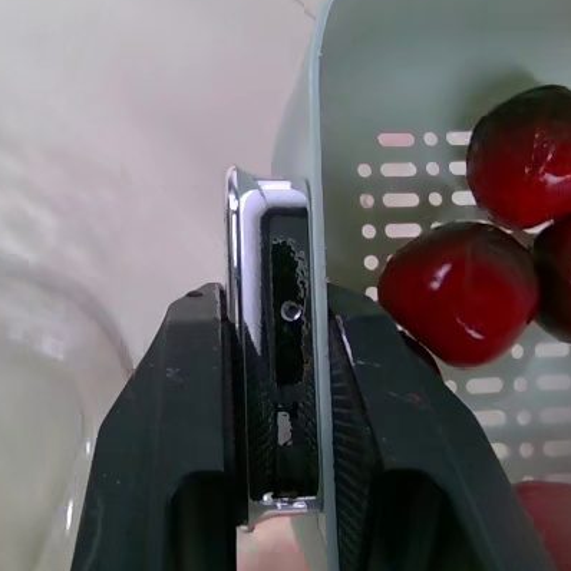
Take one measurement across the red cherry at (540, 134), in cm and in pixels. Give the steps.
Real size ≈ 2.6 cm
Edges: (527, 90), (564, 214)
Apparent size = √((564 - 527)² + (214 - 90)²) = 129 px
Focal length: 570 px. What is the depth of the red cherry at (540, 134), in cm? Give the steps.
Distance = focal length · real size / apparent size = 570 · 2.6 / 129 = 11.5 cm
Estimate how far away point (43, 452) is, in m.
0.21
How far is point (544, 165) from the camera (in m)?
0.11
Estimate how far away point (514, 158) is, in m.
0.11
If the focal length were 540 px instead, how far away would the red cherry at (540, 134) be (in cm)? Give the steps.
Distance = focal length · real size / apparent size = 540 · 2.6 / 129 = 10.9 cm
